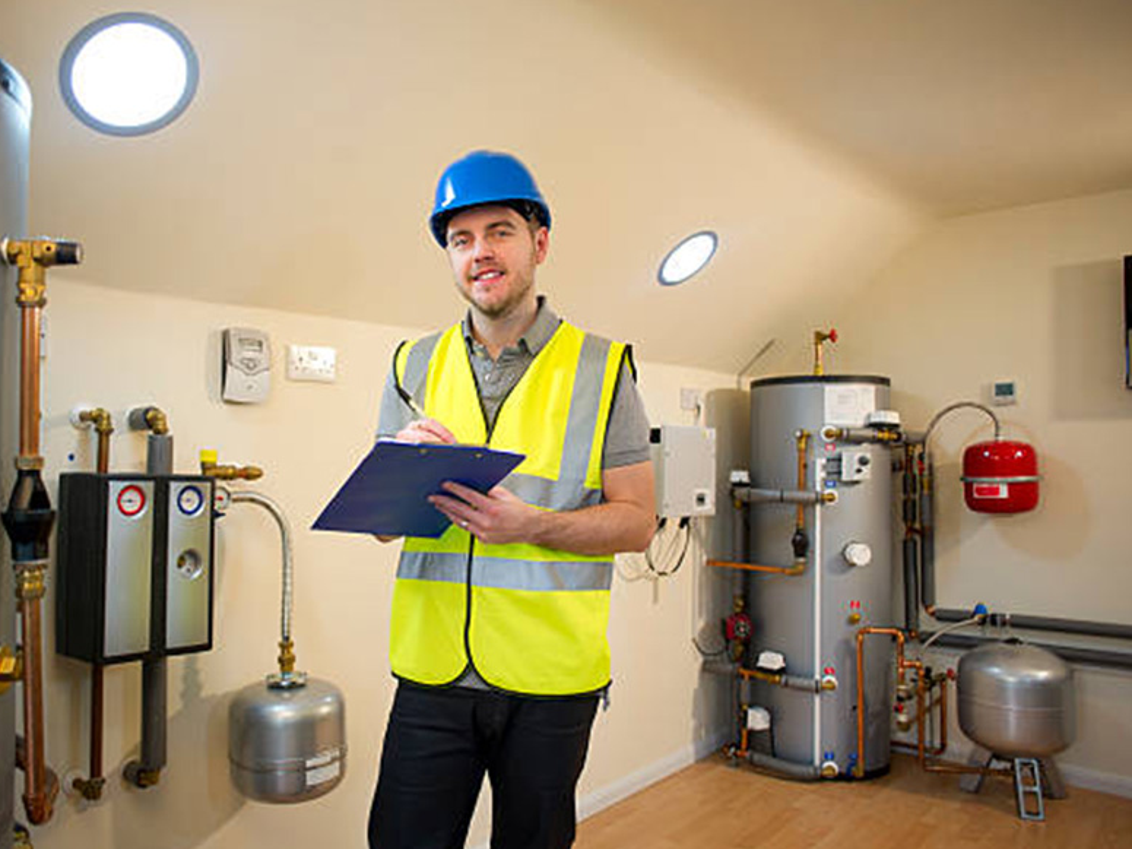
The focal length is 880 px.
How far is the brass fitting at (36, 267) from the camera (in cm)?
118.6
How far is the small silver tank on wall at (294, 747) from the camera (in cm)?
212.5
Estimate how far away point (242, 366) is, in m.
2.297
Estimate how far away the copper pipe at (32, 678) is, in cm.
129.3
